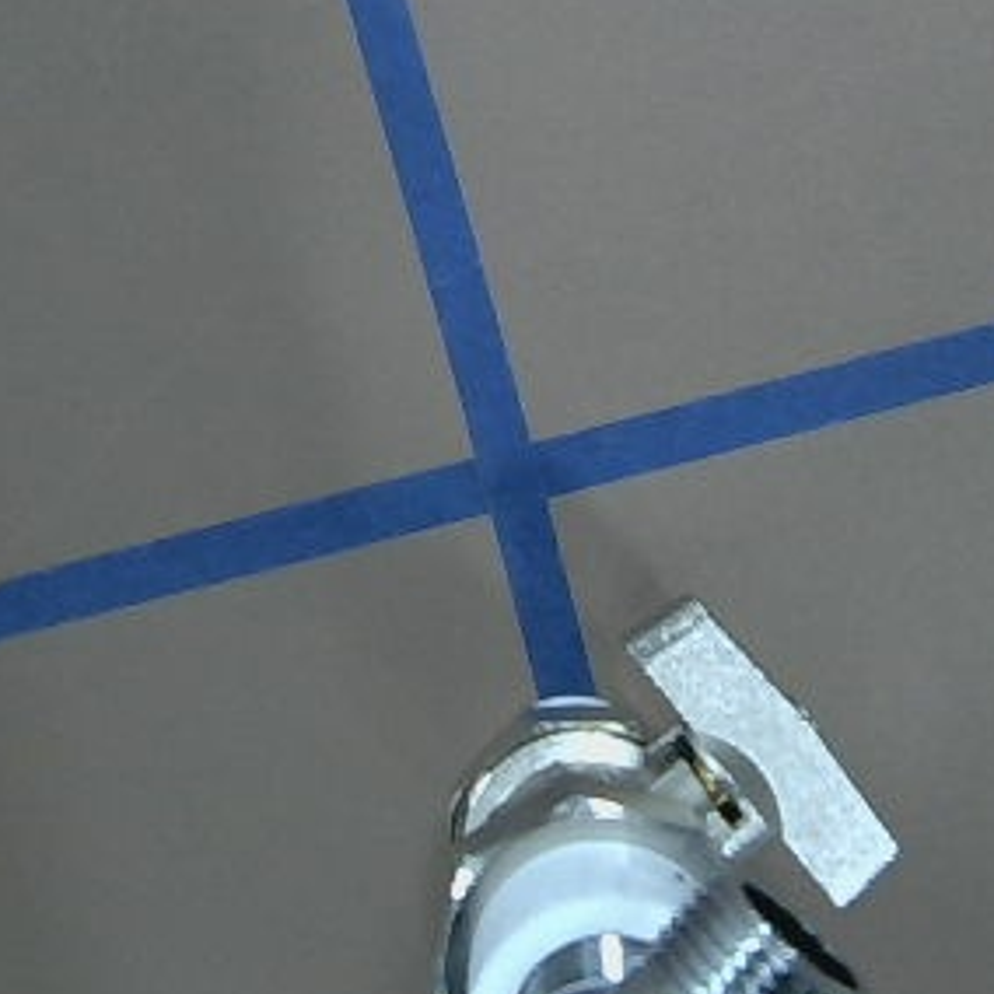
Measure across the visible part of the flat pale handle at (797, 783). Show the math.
Real size ≈ 4.8 cm
Endpoints: (663, 621), (875, 877)
Apparent size = √((875 - 663)² + (877 - 621)²) = 332 px
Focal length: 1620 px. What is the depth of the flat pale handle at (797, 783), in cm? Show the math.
Distance = focal length × real size / apparent size = 1620 × 4.8 / 332 = 23.4 cm
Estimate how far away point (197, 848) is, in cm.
28.2
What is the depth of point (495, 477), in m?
0.280
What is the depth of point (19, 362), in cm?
28.3
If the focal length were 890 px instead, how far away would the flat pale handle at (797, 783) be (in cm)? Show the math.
Distance = focal length × real size / apparent size = 890 × 4.8 / 332 = 12.9 cm
